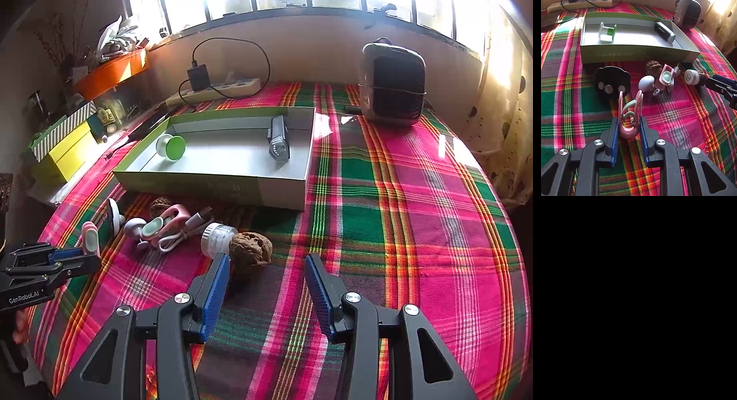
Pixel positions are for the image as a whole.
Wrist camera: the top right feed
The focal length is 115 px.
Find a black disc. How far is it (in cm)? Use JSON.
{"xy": [611, 81], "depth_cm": 13.8}
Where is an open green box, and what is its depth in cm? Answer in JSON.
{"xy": [638, 53], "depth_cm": 18.1}
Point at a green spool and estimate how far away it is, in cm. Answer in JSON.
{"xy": [607, 31], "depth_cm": 19.5}
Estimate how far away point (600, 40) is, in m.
0.21
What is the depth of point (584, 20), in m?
0.20
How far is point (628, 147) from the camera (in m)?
0.12
